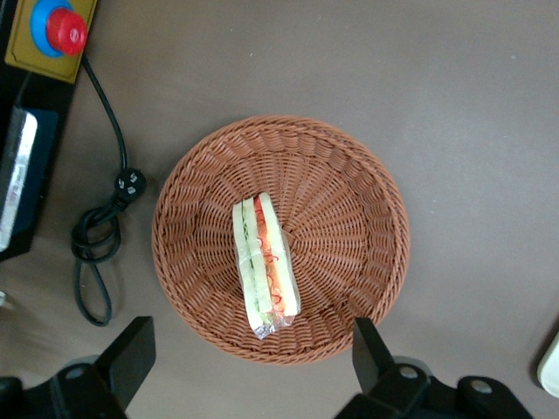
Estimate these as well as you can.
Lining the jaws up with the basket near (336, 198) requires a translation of 8.0 centimetres right and 3.0 centimetres up.
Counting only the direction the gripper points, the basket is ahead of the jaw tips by 25.3 centimetres.
